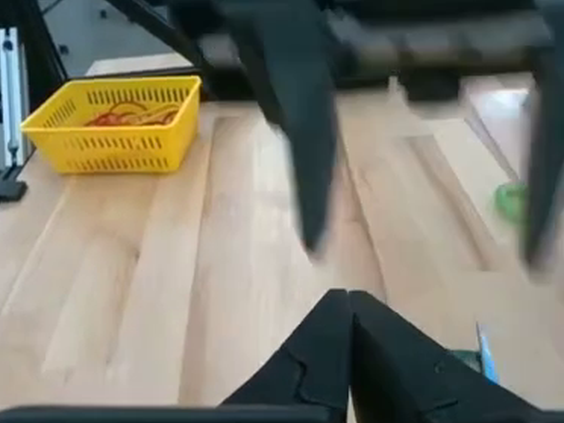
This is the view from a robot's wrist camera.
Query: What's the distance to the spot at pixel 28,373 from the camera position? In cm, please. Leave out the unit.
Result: 31.6
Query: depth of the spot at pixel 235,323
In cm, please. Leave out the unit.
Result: 33.1
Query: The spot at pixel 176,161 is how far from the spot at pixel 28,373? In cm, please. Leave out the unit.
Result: 23.3
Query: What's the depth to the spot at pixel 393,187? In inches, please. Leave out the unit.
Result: 17.2
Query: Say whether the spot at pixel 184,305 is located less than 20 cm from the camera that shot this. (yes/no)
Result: No.
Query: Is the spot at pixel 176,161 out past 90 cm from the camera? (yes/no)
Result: No.
